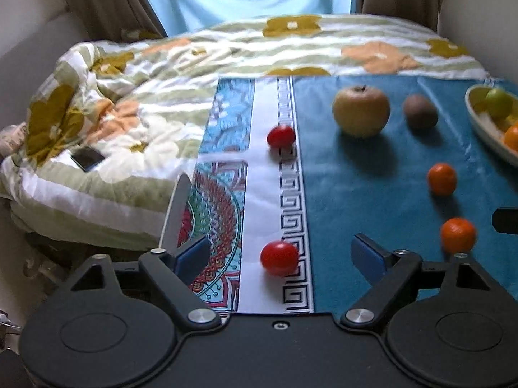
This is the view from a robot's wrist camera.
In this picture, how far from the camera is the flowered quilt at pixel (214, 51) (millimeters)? about 957 mm
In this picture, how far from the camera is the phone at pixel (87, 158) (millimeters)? about 631 mm
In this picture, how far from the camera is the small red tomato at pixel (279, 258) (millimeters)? about 212 mm
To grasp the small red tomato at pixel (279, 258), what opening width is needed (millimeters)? about 33 mm
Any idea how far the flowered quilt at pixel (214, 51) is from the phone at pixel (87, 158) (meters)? about 0.627 m
